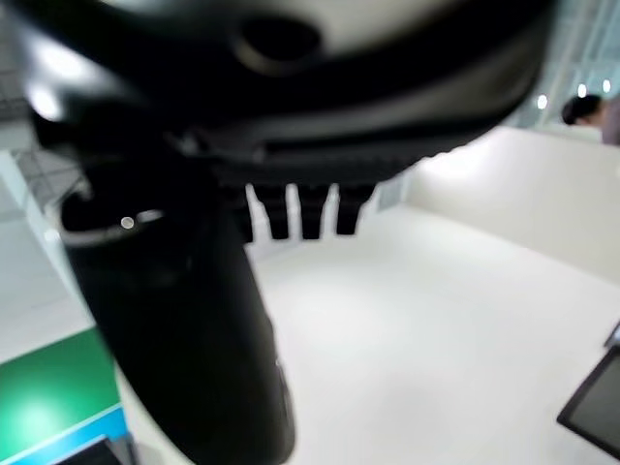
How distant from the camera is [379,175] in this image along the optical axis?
8.4 cm

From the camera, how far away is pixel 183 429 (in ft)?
0.20

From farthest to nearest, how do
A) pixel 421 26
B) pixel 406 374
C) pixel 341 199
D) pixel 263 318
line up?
pixel 406 374 > pixel 341 199 > pixel 263 318 > pixel 421 26

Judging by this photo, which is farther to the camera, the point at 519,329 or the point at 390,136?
the point at 519,329

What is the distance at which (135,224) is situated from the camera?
0.05 m

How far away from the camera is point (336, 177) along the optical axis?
0.08 metres

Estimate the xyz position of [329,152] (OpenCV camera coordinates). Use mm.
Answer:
(4, -19, 61)

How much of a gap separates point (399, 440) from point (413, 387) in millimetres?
176

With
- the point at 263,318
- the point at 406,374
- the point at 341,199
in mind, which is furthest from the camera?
the point at 406,374

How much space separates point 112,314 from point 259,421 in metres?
0.04

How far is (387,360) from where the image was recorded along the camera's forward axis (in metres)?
1.07

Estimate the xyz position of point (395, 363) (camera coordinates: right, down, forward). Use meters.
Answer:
(0.316, 0.442, 1.068)

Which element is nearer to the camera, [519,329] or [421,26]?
[421,26]

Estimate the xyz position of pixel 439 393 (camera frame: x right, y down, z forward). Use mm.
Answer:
(440, 511, 989)

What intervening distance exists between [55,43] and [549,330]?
1632 millimetres

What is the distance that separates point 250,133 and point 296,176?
0.02 metres

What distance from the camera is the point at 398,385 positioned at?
1006mm

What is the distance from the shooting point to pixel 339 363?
1.05 metres

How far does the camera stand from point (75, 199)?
0.05 metres

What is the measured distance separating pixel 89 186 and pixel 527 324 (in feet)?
5.20

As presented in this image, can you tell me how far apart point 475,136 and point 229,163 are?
5.3 cm

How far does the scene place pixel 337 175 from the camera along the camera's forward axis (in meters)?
0.08
